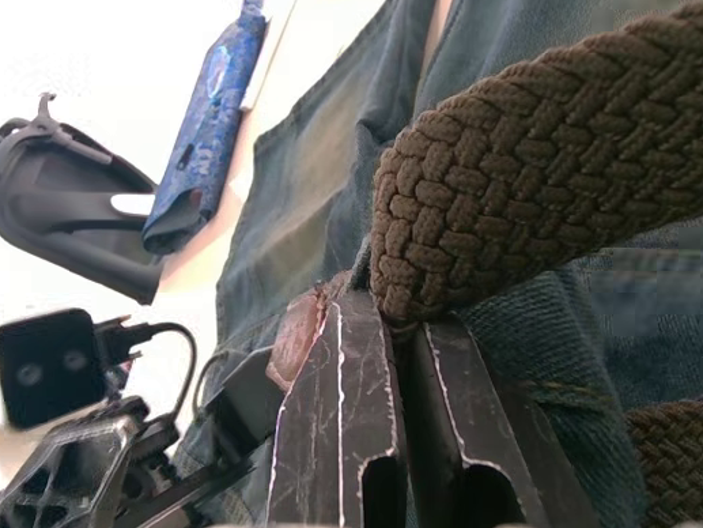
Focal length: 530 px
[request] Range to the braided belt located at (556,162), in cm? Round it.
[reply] 7
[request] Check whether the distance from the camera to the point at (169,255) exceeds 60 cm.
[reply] Yes
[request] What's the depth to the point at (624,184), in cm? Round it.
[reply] 7
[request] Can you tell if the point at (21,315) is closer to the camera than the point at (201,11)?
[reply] Yes
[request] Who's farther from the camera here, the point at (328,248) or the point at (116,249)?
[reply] point at (116,249)
